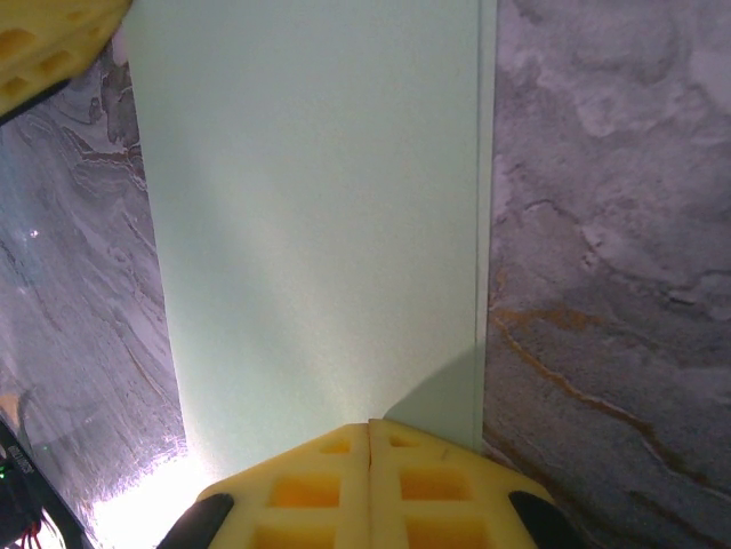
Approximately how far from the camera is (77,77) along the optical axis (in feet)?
0.450

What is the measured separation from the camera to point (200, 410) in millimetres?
143

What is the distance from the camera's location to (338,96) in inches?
3.04

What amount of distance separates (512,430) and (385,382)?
2.6 centimetres

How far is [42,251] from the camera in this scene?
7.95 inches

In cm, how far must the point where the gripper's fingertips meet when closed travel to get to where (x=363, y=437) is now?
1.2

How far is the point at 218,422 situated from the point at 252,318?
0.153 feet

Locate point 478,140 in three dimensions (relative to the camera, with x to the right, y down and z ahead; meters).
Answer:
(0.016, -0.019, 0.064)

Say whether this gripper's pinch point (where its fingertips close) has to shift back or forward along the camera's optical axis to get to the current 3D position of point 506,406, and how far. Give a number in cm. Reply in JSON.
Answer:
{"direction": "back", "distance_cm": 2.1}

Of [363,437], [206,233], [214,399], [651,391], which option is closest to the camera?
[651,391]

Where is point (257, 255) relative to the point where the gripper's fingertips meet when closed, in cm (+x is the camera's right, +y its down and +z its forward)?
(-2.6, -4.0, 1.0)

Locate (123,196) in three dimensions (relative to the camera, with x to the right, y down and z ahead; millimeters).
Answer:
(-76, -25, 138)

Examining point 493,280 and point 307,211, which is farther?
point 307,211

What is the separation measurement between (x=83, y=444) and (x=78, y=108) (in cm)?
19.3

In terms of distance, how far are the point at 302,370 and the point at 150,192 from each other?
69mm

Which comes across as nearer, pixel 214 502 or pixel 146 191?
pixel 214 502

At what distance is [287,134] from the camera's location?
0.087m

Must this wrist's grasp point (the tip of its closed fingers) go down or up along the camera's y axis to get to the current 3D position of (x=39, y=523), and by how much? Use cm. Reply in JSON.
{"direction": "down", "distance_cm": 16.9}

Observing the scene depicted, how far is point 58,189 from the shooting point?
17.0cm

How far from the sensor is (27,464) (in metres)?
0.365

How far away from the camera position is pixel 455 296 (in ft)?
0.240

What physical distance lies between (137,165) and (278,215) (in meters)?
0.060

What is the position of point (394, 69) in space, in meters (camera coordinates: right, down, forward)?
(0.004, -0.032, 0.069)

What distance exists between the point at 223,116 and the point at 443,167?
56 mm

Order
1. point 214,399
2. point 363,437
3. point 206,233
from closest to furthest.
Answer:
point 363,437 < point 206,233 < point 214,399

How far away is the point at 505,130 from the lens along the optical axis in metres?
0.061

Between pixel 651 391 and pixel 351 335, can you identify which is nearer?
pixel 651 391
